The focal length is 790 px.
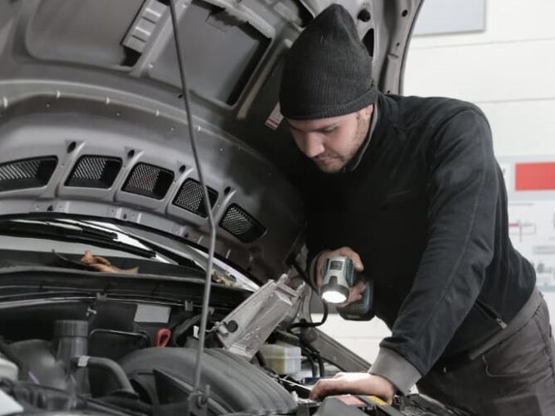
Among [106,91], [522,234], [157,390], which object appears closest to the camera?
[157,390]

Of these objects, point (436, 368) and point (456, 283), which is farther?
point (436, 368)

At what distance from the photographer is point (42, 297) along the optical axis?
139cm

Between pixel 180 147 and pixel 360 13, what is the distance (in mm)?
578

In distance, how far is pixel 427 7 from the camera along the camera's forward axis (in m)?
3.81

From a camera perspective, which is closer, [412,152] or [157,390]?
[157,390]

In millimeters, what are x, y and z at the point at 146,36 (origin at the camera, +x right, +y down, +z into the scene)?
(-254, -335, 1541)

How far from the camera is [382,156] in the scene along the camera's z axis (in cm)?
189

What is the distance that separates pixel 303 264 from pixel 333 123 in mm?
504

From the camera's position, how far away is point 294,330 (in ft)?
7.05

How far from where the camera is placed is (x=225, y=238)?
195 cm

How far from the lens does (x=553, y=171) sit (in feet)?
11.9

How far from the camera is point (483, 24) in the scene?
12.2 feet

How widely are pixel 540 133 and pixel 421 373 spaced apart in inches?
96.7

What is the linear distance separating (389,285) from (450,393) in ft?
1.25

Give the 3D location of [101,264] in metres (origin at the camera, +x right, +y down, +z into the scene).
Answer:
(-0.38, 0.12, 1.70)

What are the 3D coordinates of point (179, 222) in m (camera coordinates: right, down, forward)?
(-0.23, 0.03, 1.87)

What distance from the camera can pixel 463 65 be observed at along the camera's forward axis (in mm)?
3771

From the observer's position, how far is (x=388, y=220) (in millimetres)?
1876

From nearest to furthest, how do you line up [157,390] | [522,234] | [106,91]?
1. [157,390]
2. [106,91]
3. [522,234]

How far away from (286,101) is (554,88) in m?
2.31

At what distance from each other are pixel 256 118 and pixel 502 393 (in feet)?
3.09
